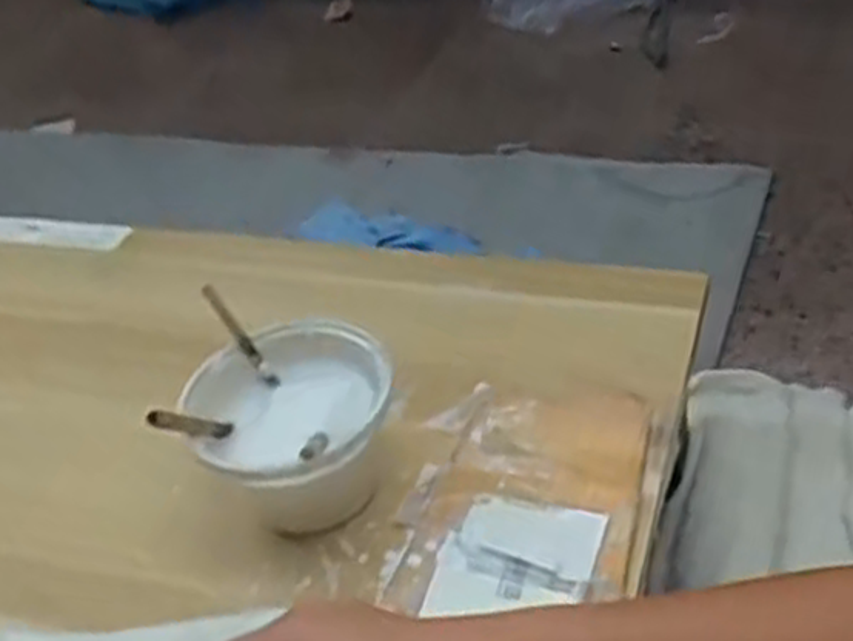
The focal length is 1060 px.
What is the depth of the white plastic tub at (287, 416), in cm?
59.0
